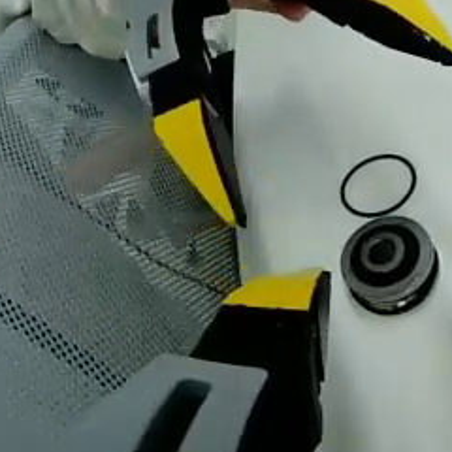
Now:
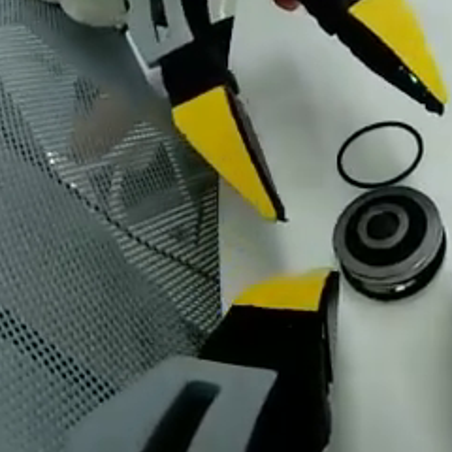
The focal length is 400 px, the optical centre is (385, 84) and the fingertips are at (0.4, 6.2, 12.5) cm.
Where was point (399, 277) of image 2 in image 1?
[399, 294]
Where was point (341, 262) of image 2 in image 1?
[349, 285]
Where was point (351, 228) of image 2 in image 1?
[355, 255]
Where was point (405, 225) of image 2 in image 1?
[402, 250]
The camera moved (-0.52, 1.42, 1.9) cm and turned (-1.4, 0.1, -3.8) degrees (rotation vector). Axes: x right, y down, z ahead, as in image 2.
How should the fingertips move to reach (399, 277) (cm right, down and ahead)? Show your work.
Match in image 1: (399, 294)
Lens distortion: too large to triangulate
Depth by eye ~ 12.4 cm
Right of the camera ~ 0.5 cm
Down from the camera ~ 6.5 cm
From the fingertips = (right, down, depth) - fingertips = (0.5, 6.5, 12.4) - (0.4, 6.2, 12.5) = (0.1, 0.3, -0.1) cm
Between the fingers? yes
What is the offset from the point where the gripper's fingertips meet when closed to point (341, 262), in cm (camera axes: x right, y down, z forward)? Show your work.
Match in image 1: (349, 285)
Lens distortion: too large to triangulate
Depth by eye ~ 13.4 cm
Right of the camera ~ -1.6 cm
Down from the camera ~ 6.5 cm
From the fingertips = (right, down, depth) - fingertips = (-1.6, 6.5, 13.4) - (0.4, 6.2, 12.5) = (-2.0, 0.3, 0.9) cm
Between the fingers? maybe
